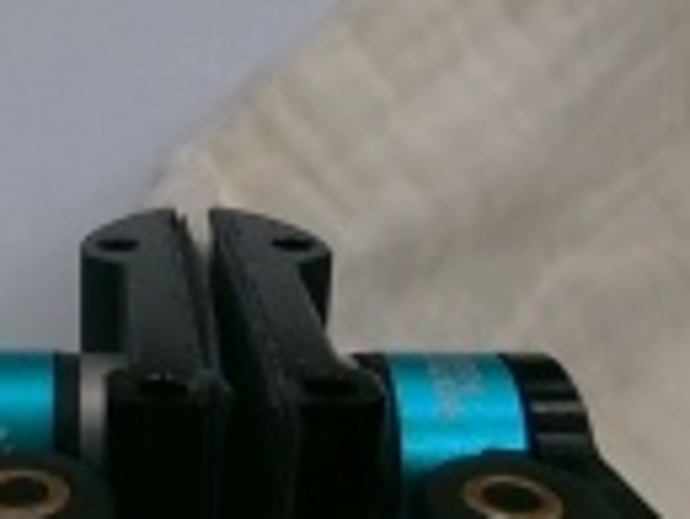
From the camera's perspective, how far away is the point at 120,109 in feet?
0.653

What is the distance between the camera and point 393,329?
0.175m

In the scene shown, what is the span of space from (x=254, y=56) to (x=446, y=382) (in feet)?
0.448

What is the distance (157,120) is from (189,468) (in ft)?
0.417

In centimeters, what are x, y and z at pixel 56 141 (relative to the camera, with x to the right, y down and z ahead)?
(-4.9, -2.0, 19.1)

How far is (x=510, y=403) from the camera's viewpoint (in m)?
0.088

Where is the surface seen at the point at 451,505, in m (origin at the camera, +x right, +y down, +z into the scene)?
(0.006, 0.015, 0.075)

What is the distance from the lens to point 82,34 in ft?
0.677

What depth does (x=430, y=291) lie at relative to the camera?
0.588ft

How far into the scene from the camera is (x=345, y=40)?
0.168m

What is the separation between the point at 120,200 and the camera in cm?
18.8

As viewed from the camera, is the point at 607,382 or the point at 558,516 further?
the point at 607,382

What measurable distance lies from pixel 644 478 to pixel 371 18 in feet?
0.261

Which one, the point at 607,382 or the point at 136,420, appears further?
the point at 607,382

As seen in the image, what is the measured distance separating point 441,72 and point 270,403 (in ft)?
0.335

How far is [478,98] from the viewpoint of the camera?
0.588 ft

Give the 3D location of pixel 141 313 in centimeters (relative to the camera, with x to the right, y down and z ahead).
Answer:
(-1.6, 0.4, 9.1)

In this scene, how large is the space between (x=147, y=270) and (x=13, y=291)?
8.1cm

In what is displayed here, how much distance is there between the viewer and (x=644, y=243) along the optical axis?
206 millimetres

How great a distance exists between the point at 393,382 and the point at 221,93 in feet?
0.421
